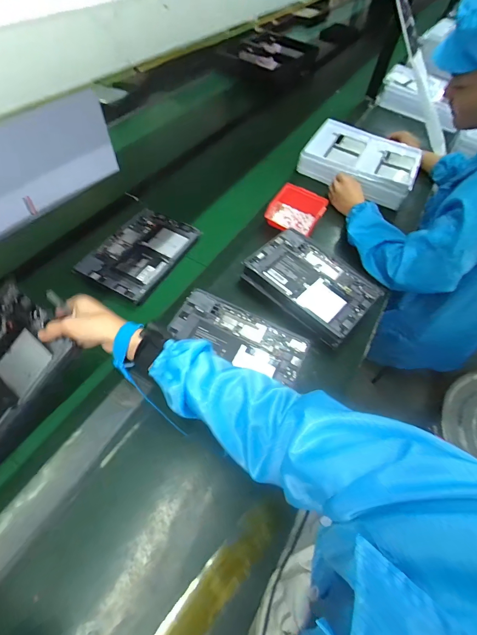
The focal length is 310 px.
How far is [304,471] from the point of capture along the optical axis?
30.8 centimetres

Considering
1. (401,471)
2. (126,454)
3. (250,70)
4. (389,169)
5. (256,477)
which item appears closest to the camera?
(401,471)

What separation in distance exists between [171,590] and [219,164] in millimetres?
1059

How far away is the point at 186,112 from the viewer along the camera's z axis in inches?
48.82

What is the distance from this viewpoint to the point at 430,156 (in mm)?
1204

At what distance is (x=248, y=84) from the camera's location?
5.054ft

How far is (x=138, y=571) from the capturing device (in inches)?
16.36

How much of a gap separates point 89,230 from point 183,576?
0.72 m

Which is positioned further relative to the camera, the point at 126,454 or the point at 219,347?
the point at 219,347

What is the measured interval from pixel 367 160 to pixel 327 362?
0.84 m

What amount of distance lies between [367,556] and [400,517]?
0.04m

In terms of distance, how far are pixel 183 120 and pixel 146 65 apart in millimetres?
972

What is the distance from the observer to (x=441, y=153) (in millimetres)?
1164

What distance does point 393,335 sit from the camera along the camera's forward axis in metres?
1.05

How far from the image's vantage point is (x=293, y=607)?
1.484 feet

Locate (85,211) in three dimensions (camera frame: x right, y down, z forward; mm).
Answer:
(-478, -332, 958)

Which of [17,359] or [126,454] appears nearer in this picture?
[17,359]

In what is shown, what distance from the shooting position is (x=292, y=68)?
1.52 meters

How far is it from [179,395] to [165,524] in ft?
0.66

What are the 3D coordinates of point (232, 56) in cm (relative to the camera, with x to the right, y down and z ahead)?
(-3.3, -134.9, 157.9)

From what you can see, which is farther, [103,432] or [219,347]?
[219,347]

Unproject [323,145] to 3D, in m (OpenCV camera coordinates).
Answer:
(0.284, -0.575, 1.020)

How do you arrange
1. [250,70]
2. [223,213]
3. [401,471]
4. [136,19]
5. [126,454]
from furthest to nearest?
[250,70] > [223,213] > [126,454] > [136,19] > [401,471]
